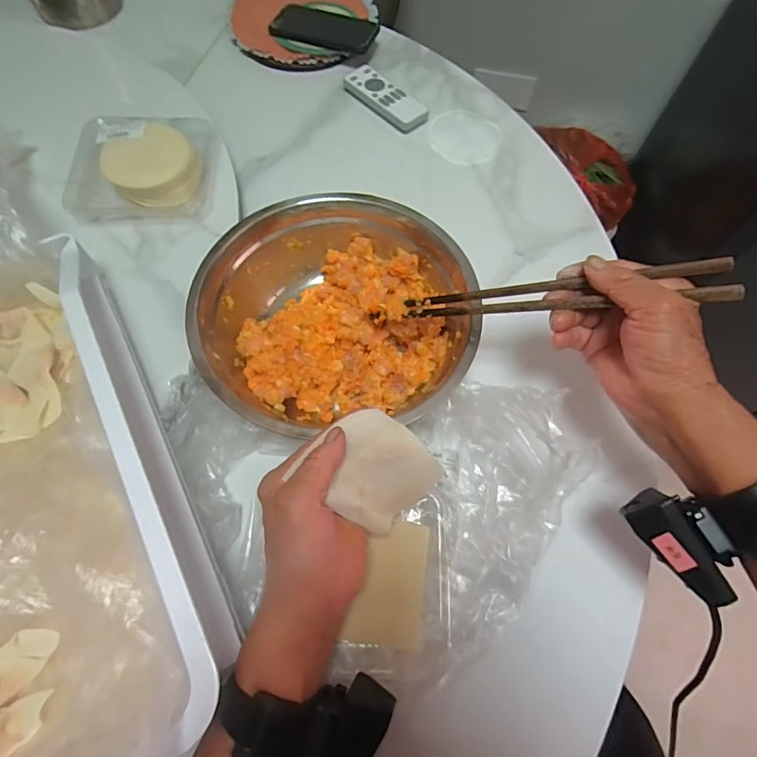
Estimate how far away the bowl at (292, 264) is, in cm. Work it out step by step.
Edges: (185, 318), (481, 320)
True size across the line of sight ≈ 26.0 cm
Size in pixels = √((481 − 185)² + (320 − 318)²) = 296 px
Focal length ≈ 460 px
Depth = focal length × true size ÷ size in pixels = 460 × 26.0 ÷ 296 = 40.4 cm
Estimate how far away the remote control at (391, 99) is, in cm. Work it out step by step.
Edges: (349, 73), (421, 125)
True size across the line of sight ≈ 11.1 cm
Size in pixels = √((421 − 349)² + (125 − 73)²) = 89 px
Depth = focal length × true size ÷ size in pixels = 460 × 11.1 ÷ 89 = 57.4 cm
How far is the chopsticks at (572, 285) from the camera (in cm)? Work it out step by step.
Edges: (405, 304), (743, 285)
True size across the line of sight ≈ 23.8 cm
Size in pixels = √((743 − 405)² + (304 − 285)²) = 339 px
Depth = focal length × true size ÷ size in pixels = 460 × 23.8 ÷ 339 = 32.3 cm
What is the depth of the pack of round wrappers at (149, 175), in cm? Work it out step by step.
Edges: (69, 170), (212, 170)
True size across the line of sight ≈ 14.4 cm
Size in pixels = 212 − 69 = 143 px
Depth = focal length × true size ÷ size in pixels = 460 × 14.4 ÷ 143 = 46.3 cm
